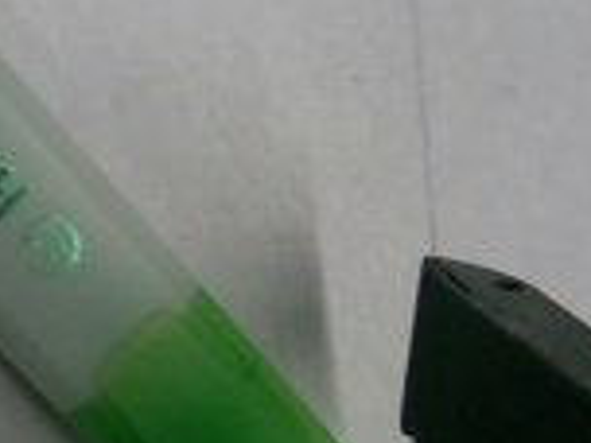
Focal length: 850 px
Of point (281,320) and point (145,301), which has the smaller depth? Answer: point (145,301)
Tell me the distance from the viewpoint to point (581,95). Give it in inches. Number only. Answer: 5.7
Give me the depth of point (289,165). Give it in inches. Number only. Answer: 5.0
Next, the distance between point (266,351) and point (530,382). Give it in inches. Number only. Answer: 2.0
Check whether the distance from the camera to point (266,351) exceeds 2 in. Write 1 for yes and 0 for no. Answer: 1
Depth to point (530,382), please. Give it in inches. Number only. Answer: 3.3
